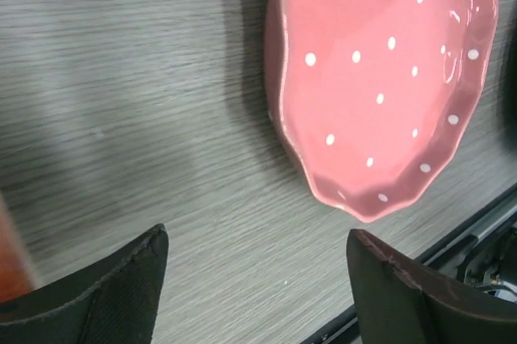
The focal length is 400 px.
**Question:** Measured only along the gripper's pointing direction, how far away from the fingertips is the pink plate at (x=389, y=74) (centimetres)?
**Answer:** 11.6

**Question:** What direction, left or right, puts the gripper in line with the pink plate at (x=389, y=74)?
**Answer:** right

